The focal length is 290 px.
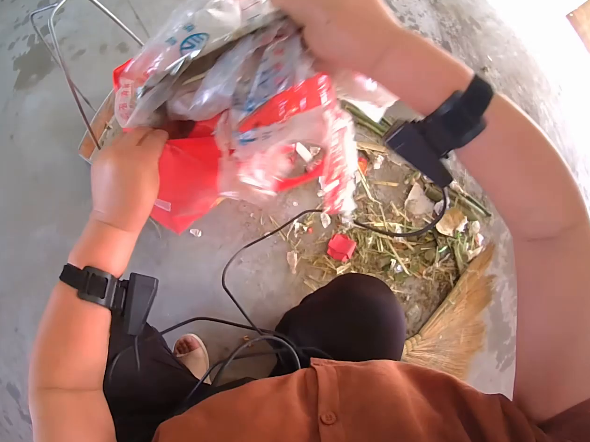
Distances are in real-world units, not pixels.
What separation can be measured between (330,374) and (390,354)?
0.187 metres

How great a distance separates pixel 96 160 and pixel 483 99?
1.200 feet

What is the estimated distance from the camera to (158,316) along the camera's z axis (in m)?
0.652

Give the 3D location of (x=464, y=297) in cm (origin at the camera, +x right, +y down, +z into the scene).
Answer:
(60.1, 26.9, 86.7)

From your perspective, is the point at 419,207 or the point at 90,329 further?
the point at 419,207

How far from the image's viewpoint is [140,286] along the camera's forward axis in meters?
0.266

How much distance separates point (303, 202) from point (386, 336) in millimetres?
470

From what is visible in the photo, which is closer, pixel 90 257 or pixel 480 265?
pixel 90 257

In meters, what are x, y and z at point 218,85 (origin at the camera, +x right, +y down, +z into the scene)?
(-0.070, -0.128, 0.245)

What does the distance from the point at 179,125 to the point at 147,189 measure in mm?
159

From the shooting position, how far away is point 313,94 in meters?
0.247

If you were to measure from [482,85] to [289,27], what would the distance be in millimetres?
178

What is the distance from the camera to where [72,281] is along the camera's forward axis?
0.219 metres

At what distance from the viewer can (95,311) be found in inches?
8.72

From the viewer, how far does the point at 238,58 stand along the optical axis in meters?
0.229

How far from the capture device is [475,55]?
1.080 metres

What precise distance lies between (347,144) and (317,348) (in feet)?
0.868

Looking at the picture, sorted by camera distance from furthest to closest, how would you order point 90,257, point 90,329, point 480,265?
point 480,265, point 90,257, point 90,329

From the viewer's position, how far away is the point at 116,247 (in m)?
0.259

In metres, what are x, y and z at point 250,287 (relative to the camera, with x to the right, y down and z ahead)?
(-0.114, 0.175, 0.736)

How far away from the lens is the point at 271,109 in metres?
0.248

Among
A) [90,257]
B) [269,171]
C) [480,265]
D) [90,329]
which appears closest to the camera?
[90,329]
